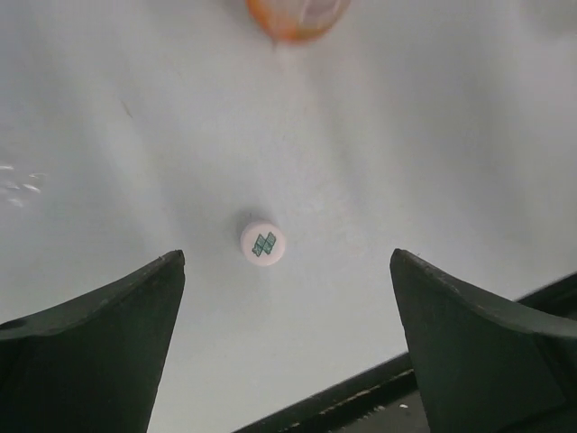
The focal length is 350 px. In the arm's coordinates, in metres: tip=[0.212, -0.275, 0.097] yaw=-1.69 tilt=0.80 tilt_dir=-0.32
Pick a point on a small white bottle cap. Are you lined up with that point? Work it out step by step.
Small white bottle cap: pixel (263, 241)
Where the gripper would land if it went straight down: (262, 232)
Error right in the image ≈ 0.001 m
Error up in the image ≈ -0.006 m
Image right, in the arm's axes = (cos(yaw), sin(yaw)) = (cos(-1.69), sin(-1.69)) = (-0.119, -0.993)
Image up, in the arm's axes = (-sin(yaw), cos(yaw)) = (0.993, -0.119)
Move = error right × image right + error up × image up = 0.001 × (-0.119, -0.993) + (-0.006) × (0.993, -0.119) = (-0.006, 0.000) m
Goal = tip + move = (0.212, -0.275) + (-0.006, 0.000) = (0.206, -0.275) m
Length of the move = √((-0.006)² + 0.000²) = 0.006 m
Lined up (within 0.02 m)? 0.006 < 0.02, so yes
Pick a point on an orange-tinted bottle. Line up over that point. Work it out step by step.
Orange-tinted bottle: pixel (289, 20)
Where the gripper would land if it went straight down: (262, 232)
Error right in the image ≈ 0.014 m
Error up in the image ≈ 0.125 m
Image right, in the arm's axes = (cos(yaw), sin(yaw)) = (cos(-1.69), sin(-1.69)) = (-0.119, -0.993)
Image up, in the arm's axes = (-sin(yaw), cos(yaw)) = (0.993, -0.119)
Move = error right × image right + error up × image up = 0.014 × (-0.119, -0.993) + 0.125 × (0.993, -0.119) = (0.122, -0.029) m
Goal = tip + move = (0.212, -0.275) + (0.122, -0.029) = (0.334, -0.304) m
Length of the move = √(0.122² + (-0.029)²) = 0.125 m
Already lined up (within 0.02 m)? 0.125 ≥ 0.02, so no
